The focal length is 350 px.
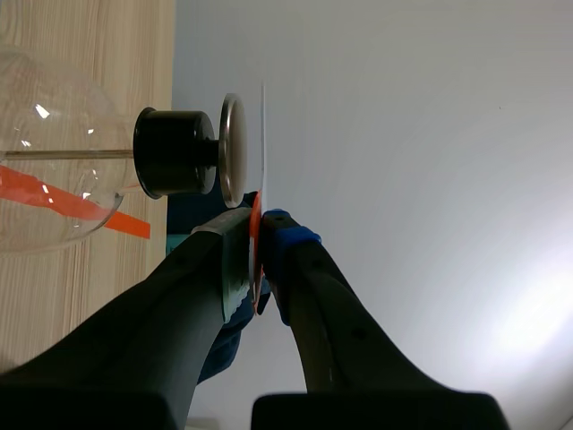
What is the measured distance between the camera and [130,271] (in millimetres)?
389

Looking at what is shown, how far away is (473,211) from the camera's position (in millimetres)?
1144

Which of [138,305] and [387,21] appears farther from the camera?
[387,21]

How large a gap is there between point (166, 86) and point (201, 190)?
43.2 cm

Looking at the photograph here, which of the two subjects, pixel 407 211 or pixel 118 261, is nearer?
pixel 118 261

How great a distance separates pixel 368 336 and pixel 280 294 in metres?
0.043

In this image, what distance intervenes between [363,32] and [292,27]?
0.590ft

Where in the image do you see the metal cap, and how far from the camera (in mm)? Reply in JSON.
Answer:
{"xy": [231, 148], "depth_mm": 142}

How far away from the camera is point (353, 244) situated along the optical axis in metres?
1.205

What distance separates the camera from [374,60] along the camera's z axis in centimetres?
91.5

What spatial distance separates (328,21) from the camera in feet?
2.836

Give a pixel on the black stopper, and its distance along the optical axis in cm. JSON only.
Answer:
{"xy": [171, 155], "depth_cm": 13.8}

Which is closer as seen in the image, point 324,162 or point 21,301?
point 21,301

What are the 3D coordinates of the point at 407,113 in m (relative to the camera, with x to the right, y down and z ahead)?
(0.326, -0.280, 0.982)

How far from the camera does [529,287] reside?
4.340 feet

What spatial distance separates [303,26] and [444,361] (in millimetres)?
1514

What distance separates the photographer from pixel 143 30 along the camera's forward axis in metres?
0.436

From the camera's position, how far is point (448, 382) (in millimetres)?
1690

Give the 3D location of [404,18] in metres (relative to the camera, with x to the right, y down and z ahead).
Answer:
(0.281, -0.486, 0.866)
